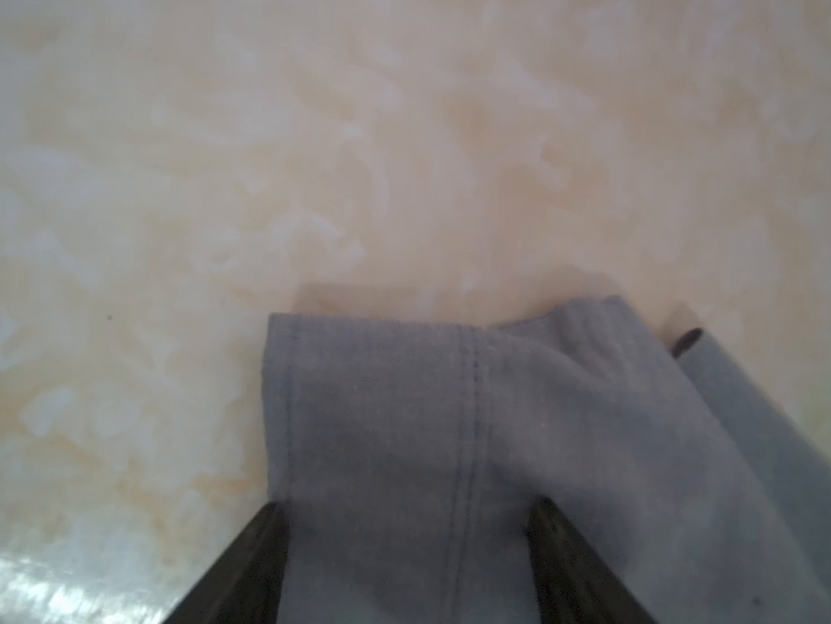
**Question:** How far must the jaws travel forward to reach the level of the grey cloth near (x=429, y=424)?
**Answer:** 8 mm

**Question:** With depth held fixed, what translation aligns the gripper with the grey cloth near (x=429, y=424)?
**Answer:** 7 mm to the right, then 23 mm up

